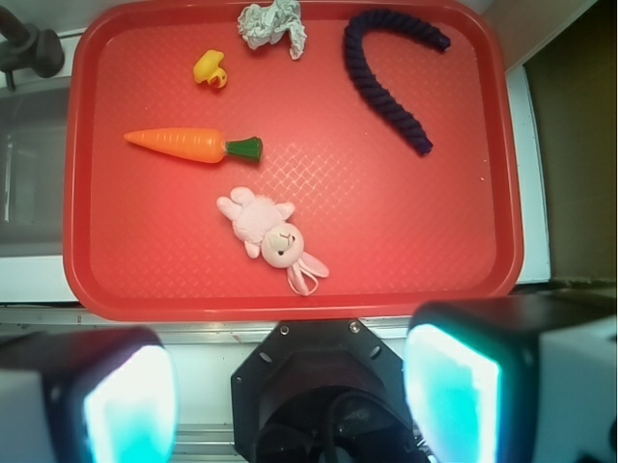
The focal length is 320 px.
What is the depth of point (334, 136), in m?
0.291
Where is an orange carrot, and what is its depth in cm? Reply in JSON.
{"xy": [189, 145], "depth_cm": 27.1}
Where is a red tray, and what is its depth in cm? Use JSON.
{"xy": [416, 231], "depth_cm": 28.6}
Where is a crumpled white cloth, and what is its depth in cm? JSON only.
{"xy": [271, 24], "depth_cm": 26.3}
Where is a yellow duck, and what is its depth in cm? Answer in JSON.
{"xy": [210, 68], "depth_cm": 27.3}
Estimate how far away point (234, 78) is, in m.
0.294
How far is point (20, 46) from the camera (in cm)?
26.5
